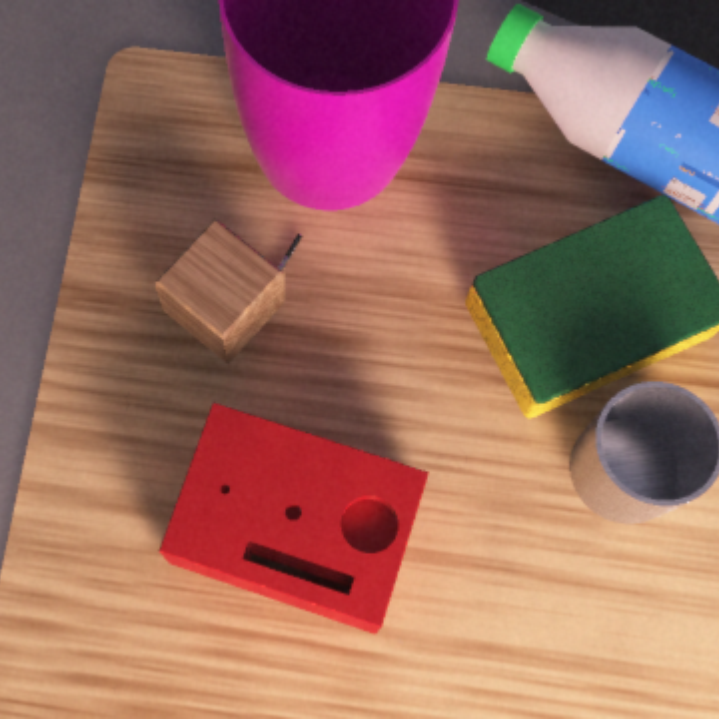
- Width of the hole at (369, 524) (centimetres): 2.4 cm
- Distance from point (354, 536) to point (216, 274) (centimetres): 13.1 cm
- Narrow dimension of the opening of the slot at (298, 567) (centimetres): 0.8 cm
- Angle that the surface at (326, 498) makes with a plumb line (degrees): 90°
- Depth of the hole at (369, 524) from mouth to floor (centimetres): 0.8 cm
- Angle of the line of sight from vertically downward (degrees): 17°
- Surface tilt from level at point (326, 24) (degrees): 83°
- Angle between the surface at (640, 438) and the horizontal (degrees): 0°
